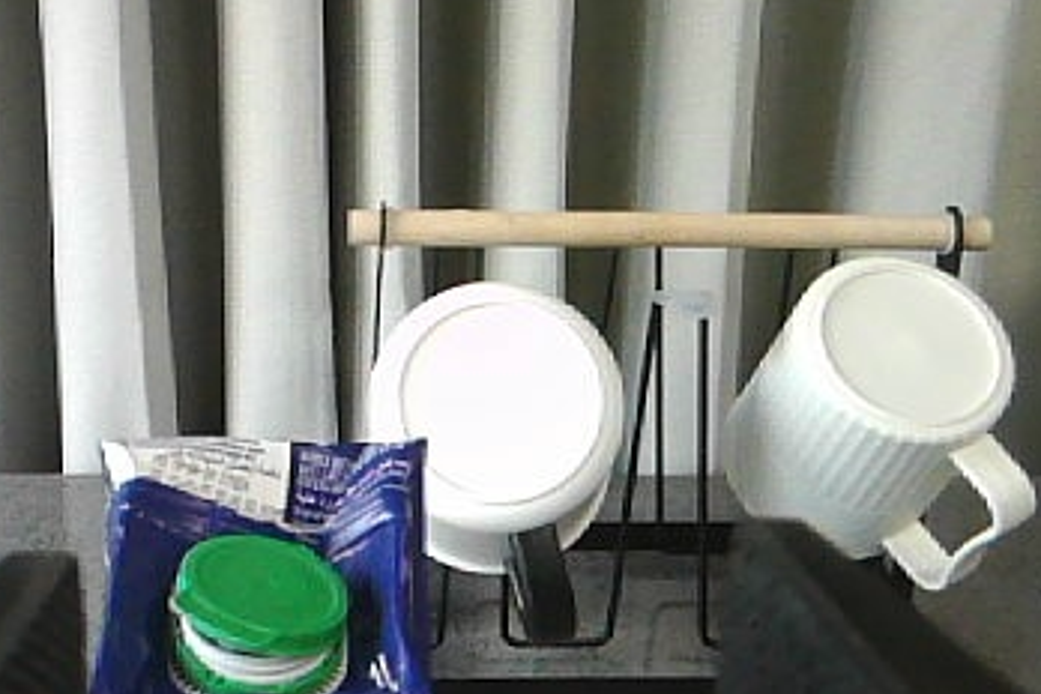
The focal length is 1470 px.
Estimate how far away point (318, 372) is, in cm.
71.8
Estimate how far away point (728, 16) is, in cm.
66.1
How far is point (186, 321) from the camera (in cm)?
72.6
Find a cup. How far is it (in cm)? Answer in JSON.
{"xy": [877, 387], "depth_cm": 49.4}
